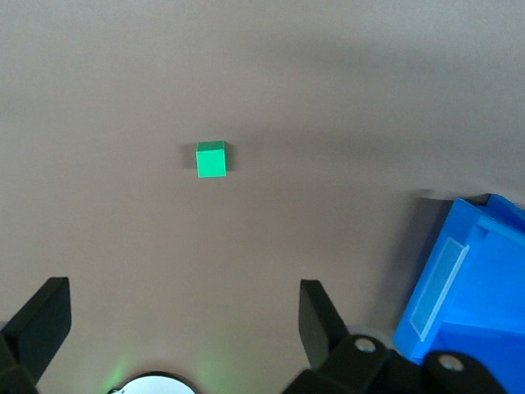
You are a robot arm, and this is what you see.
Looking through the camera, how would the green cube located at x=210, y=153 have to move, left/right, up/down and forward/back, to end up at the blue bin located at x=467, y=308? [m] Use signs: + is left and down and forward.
(-0.388, 0.233, 0.104)

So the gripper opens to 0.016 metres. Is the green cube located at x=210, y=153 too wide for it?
Yes

